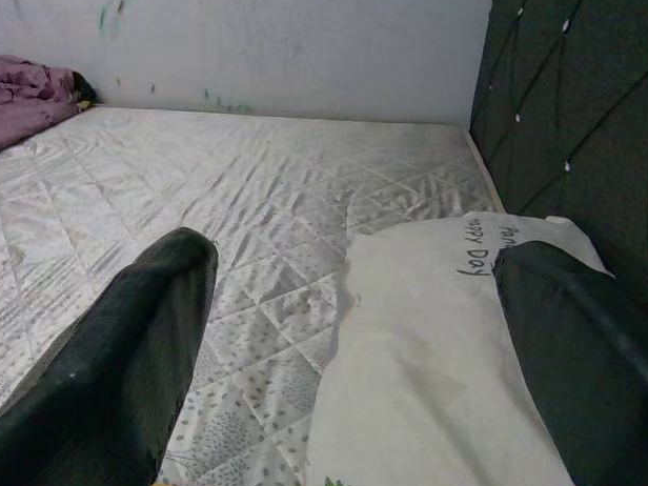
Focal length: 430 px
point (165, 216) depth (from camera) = 86.0 centimeters
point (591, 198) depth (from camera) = 55.1 centimeters
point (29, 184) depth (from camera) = 97.6 centimeters
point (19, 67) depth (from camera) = 139.1 centimeters
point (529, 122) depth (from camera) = 77.9 centimeters
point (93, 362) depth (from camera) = 5.7 centimeters
